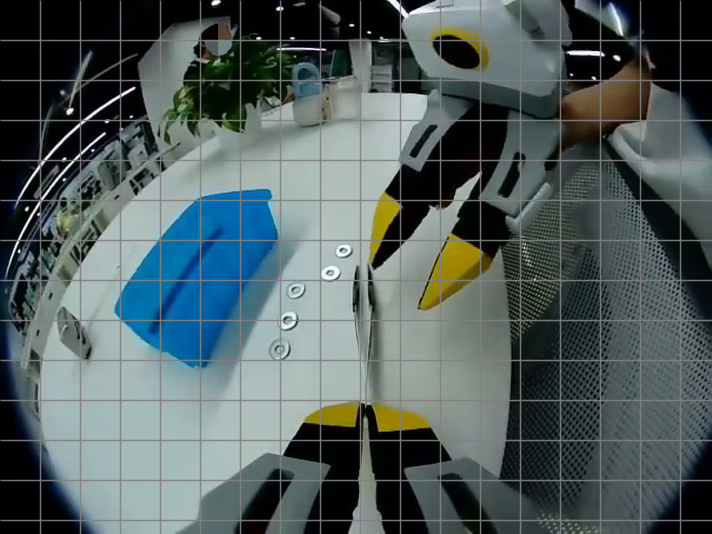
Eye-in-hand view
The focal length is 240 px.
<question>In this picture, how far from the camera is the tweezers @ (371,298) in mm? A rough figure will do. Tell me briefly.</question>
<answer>Estimated at 177 millimetres.</answer>
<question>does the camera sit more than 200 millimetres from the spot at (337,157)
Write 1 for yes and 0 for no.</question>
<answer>1</answer>
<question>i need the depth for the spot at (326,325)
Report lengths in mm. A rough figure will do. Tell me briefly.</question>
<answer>The spot at (326,325) sits about 171 millimetres away.</answer>
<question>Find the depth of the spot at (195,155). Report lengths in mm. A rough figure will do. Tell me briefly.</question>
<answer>The camera is 604 millimetres from the spot at (195,155).</answer>
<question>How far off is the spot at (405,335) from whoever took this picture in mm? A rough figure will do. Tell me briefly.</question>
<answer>Roughly 162 millimetres from the viewpoint.</answer>
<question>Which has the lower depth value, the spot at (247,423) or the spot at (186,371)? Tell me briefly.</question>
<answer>The spot at (247,423).</answer>
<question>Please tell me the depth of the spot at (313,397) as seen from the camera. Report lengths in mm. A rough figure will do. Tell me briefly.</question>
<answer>Estimated at 139 millimetres.</answer>
